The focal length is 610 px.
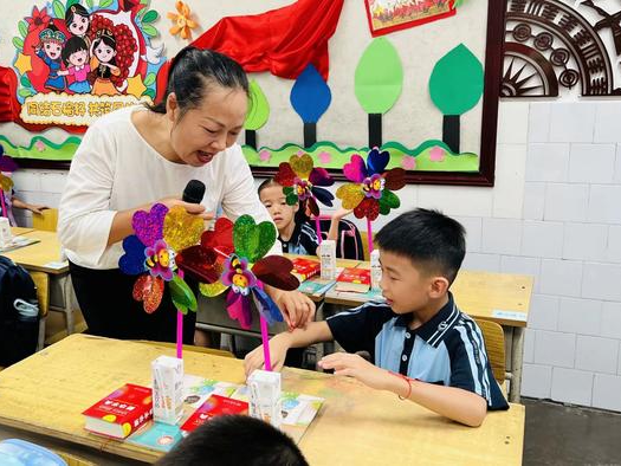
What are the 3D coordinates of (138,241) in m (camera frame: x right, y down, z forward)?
(-0.39, 0.02, 1.36)

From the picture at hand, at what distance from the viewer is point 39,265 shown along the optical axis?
2915 millimetres

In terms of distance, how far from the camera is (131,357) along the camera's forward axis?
1.73m

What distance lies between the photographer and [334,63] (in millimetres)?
3517

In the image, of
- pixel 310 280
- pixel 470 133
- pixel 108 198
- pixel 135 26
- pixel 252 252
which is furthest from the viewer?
pixel 135 26

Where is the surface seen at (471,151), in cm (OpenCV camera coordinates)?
(86, -43, 331)

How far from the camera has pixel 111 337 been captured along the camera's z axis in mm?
1927

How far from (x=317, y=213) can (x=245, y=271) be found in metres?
1.52

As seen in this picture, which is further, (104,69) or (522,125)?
(104,69)

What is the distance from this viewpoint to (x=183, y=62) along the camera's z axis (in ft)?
5.17

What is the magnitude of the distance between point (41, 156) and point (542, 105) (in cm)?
345

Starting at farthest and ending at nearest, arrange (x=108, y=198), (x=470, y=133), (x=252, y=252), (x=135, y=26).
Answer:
(x=135, y=26), (x=470, y=133), (x=108, y=198), (x=252, y=252)

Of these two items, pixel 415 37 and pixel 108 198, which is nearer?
pixel 108 198

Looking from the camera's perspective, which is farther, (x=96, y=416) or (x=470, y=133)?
(x=470, y=133)

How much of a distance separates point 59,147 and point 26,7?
1012 mm

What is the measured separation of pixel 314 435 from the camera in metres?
1.34

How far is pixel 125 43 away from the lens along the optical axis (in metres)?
4.00

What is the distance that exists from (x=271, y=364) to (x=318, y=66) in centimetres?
235

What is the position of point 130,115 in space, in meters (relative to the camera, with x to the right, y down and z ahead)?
(-0.52, -0.34, 1.75)

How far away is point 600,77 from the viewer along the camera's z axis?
298 cm

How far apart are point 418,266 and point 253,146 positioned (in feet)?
7.78

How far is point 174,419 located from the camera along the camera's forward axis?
4.54ft

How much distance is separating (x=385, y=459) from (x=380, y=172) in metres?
1.52
